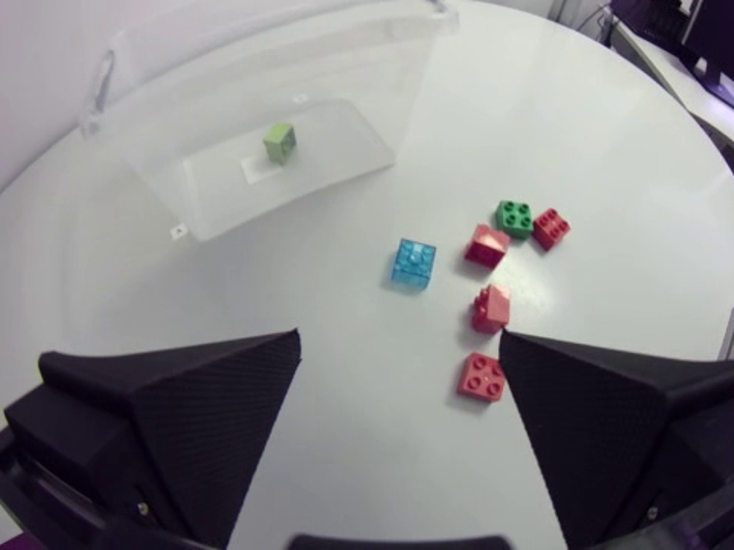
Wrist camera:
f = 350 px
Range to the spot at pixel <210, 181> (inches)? 9.8 in
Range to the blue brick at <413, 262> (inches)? 11.2 in
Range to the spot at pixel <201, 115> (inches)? 7.3 in
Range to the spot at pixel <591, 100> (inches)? 17.8 in
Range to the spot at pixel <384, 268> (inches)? 12.0 in
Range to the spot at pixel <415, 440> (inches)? 9.5 in
